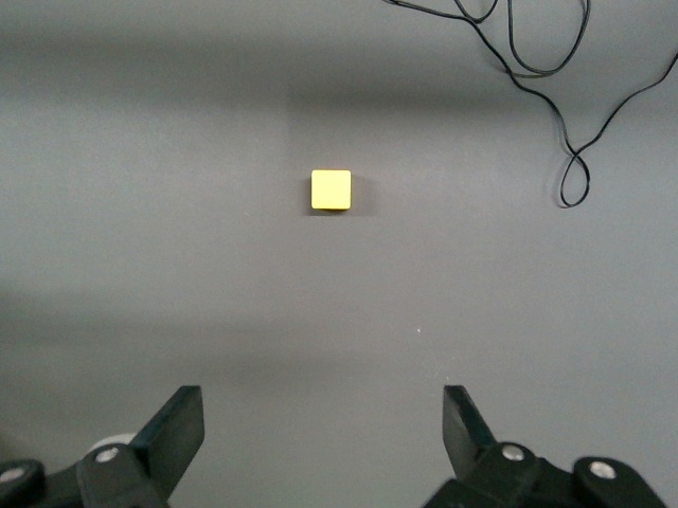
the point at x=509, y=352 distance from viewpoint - 60.6 cm.
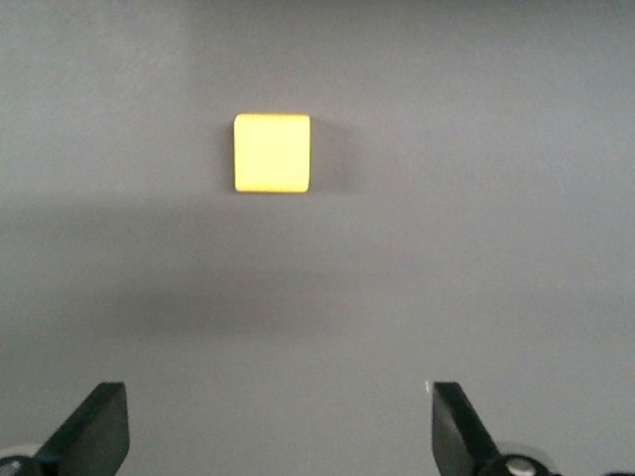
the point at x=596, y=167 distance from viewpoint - 40.5 cm.
